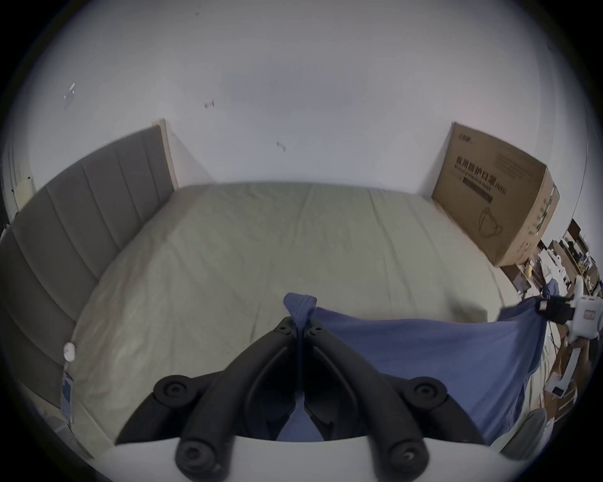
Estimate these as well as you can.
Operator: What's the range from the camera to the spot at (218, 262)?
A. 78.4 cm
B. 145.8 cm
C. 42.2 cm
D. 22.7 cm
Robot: C.
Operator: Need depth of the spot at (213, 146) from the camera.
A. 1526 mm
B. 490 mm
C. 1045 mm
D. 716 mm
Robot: D.
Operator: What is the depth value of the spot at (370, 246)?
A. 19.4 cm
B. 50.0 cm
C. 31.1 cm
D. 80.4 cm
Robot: B.
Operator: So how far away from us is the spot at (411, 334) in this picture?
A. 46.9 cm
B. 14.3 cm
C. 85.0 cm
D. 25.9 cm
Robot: D.
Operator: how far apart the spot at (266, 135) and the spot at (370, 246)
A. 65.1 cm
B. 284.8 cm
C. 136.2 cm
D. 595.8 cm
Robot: A.
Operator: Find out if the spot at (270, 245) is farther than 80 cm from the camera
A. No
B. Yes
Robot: A.
